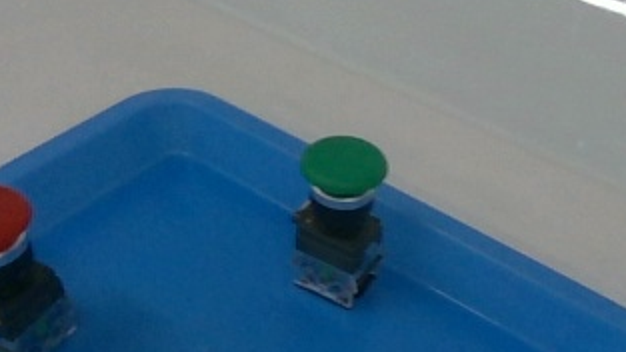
For a two-finger grasp, how wide is the green-capped button at <345, 167>?
(1) 1.2 cm
(2) 2.1 cm
(3) 3.7 cm
Answer: 3
How far from the camera would you say the green-capped button at <345, 167> is?
(1) 16.2 cm
(2) 74.6 cm
(3) 34.8 cm
Answer: 3
